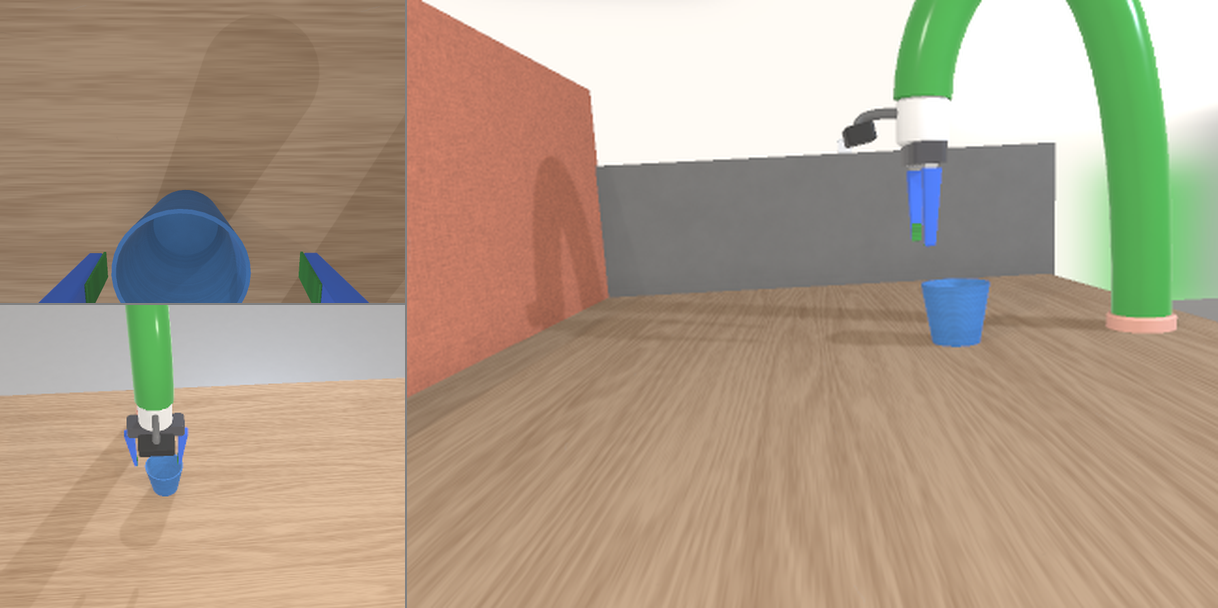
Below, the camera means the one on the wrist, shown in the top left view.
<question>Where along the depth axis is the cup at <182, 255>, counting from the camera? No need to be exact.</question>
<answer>29 centimeters</answer>
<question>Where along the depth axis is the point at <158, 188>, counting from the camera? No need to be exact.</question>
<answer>28 centimeters</answer>
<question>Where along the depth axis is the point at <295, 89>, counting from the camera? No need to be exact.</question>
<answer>27 centimeters</answer>
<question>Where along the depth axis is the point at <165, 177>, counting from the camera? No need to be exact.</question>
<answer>28 centimeters</answer>
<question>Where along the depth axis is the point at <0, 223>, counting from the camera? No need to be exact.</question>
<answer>28 centimeters</answer>
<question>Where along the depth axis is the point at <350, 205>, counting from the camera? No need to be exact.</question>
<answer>29 centimeters</answer>
